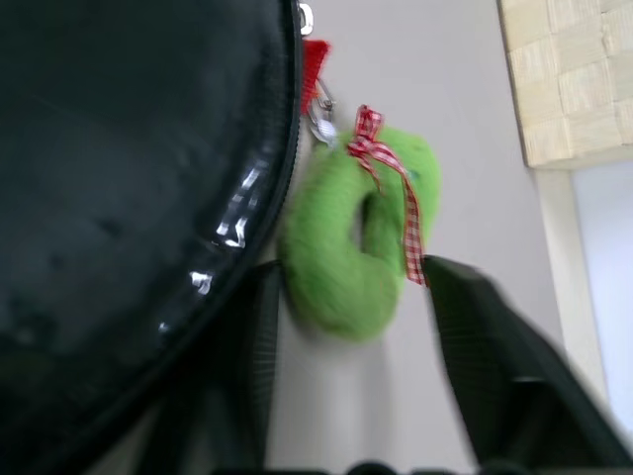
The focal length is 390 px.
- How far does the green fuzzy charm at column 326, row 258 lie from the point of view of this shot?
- 0.094 m.
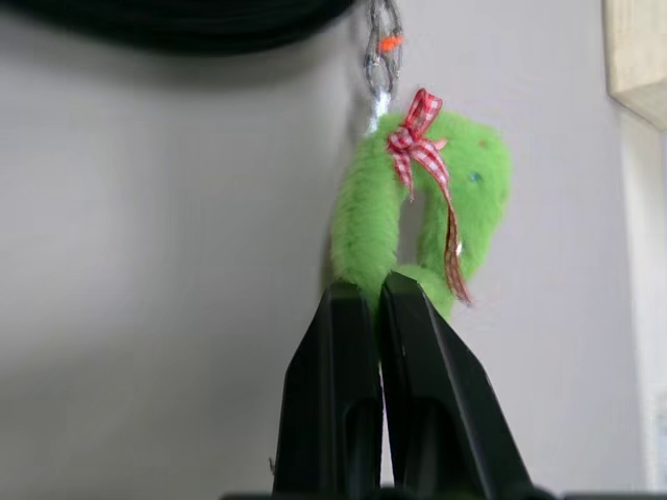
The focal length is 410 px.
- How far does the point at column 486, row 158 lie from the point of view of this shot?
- 0.129 m.
